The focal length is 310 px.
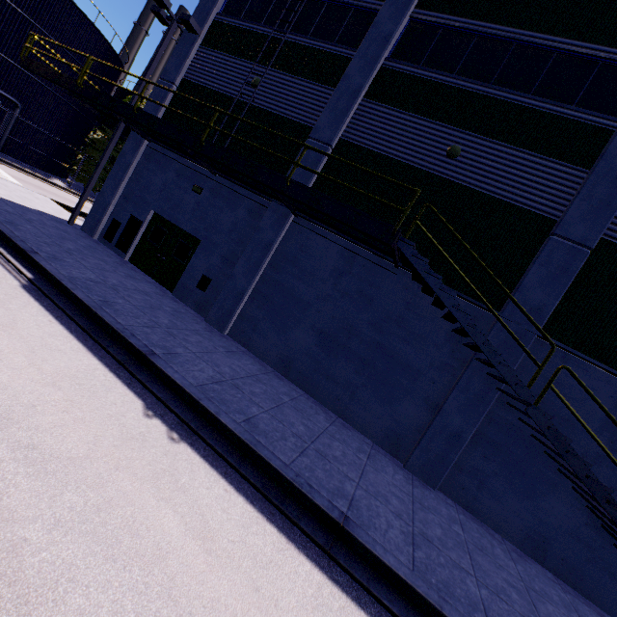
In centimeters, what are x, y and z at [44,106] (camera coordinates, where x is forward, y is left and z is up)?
(2425, 2073, 1588)

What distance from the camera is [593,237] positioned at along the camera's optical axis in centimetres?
782

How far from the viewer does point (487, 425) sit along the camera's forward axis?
27.1 ft

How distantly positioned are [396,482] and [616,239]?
8259mm

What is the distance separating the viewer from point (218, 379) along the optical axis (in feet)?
24.2

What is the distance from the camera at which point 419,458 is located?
334 inches

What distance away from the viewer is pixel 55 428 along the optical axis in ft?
13.3

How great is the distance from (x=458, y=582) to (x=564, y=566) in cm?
457

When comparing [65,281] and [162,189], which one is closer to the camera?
[65,281]

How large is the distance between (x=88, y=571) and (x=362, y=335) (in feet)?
25.7

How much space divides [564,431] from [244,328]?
9535 millimetres

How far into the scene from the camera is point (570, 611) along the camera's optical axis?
6.32m

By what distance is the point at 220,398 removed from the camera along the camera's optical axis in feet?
21.6

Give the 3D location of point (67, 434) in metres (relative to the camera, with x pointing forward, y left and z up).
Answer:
(4.07, 3.17, -1.66)

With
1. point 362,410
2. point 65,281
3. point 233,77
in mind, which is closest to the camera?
point 65,281

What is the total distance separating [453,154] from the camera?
9266 millimetres

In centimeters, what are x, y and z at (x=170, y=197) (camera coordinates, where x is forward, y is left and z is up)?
(1263, 567, 456)

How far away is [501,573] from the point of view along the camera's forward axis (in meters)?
6.25

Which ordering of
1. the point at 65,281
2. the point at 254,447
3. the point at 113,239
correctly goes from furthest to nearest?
1. the point at 113,239
2. the point at 65,281
3. the point at 254,447

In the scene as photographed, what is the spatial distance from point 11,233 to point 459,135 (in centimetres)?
1334

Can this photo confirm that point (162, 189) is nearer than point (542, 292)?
No

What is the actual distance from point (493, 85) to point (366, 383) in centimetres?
966

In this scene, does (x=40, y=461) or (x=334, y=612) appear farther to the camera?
(x=334, y=612)
